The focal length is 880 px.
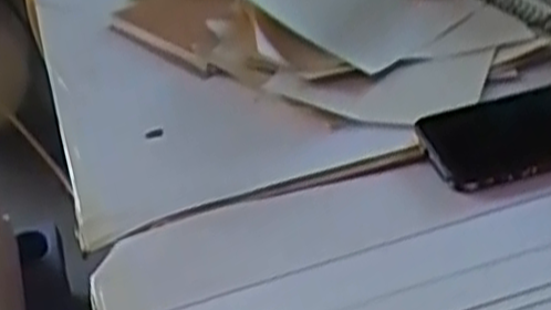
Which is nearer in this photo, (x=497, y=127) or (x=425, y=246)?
(x=425, y=246)

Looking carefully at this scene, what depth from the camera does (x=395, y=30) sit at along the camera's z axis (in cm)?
78.3

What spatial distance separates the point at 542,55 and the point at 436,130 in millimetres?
131

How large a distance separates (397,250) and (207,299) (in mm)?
116

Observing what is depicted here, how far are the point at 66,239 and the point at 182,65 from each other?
32.93 inches

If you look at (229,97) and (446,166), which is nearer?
(446,166)

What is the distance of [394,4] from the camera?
0.795m

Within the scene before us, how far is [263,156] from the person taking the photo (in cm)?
68.0

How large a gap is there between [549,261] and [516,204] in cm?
7.7

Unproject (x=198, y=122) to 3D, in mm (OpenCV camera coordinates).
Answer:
(-59, -25, 682)

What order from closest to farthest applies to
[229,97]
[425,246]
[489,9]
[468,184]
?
[425,246]
[468,184]
[229,97]
[489,9]

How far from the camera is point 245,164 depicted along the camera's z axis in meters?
0.674

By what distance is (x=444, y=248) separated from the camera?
1.693 feet

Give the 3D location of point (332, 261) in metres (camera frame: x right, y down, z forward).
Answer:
(0.034, 0.063, 0.522)

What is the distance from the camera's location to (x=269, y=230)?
55.5 cm

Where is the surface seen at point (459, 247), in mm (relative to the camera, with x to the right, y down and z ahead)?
(106, 53, 514)

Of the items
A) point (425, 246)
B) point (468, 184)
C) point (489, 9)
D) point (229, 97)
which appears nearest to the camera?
point (425, 246)

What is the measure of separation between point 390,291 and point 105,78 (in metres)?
0.370

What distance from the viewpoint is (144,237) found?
56.6cm

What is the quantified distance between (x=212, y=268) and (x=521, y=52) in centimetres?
31.8

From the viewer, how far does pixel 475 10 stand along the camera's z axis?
30.28 inches

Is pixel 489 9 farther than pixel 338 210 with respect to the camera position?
Yes

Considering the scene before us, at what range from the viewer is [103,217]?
56.7 cm
